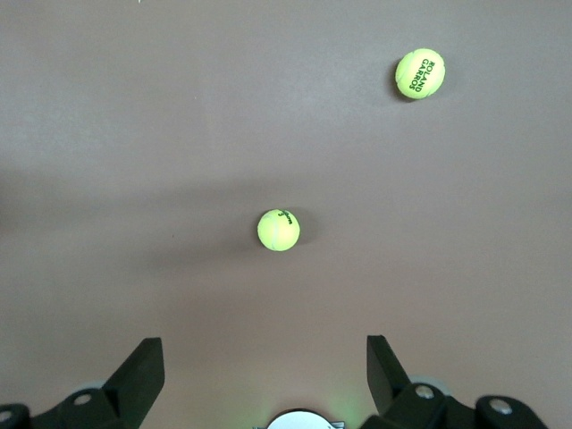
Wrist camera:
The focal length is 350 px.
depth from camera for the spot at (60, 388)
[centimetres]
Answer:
68.6 centimetres
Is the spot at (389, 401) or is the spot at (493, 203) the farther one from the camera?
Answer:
the spot at (493, 203)
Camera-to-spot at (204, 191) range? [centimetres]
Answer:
58.8 centimetres
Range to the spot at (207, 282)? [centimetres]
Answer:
63.0 centimetres
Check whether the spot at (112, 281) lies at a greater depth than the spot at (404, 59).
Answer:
yes
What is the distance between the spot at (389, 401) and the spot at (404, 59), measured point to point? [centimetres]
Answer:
49.9 centimetres
